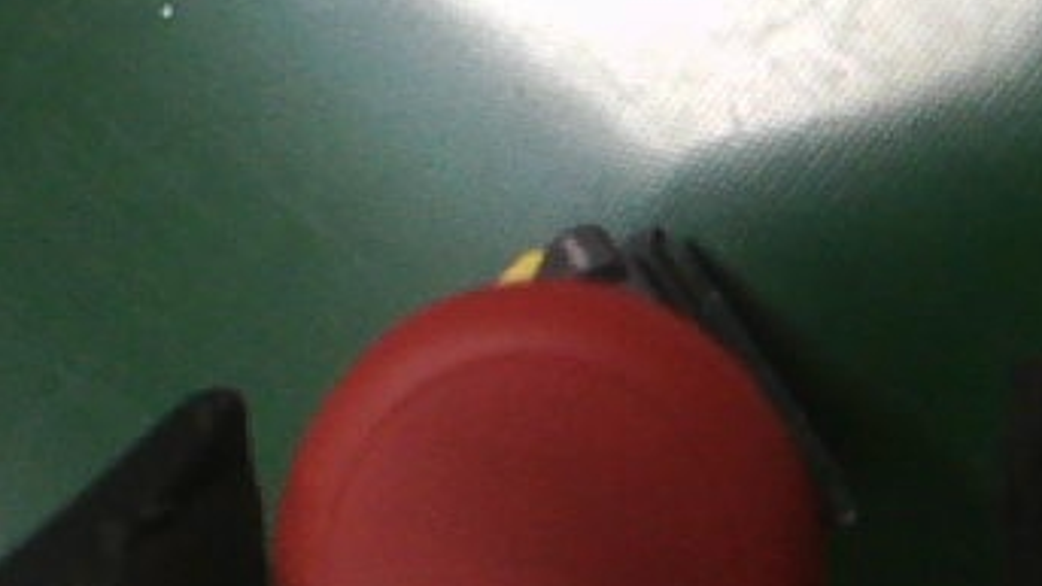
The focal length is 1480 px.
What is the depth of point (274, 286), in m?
0.178
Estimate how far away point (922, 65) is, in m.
0.168
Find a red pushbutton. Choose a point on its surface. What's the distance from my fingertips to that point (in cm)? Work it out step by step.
Where the fingertips would meet: at (645, 492), depth ≈ 11.7 cm
Red pushbutton: at (548, 529), depth ≈ 9.7 cm
Forward = object depth − fingertip depth = 9.7 − 11.7 = -2.0 cm
Right of the fingertips ≈ -0.6 cm
Down from the fingertips ≈ -0.3 cm
Total distance = √(forward² + right² + down²) = √((-2.0)² + (-0.6)² + (-0.3)²) = 2.1 cm
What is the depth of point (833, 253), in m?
0.168
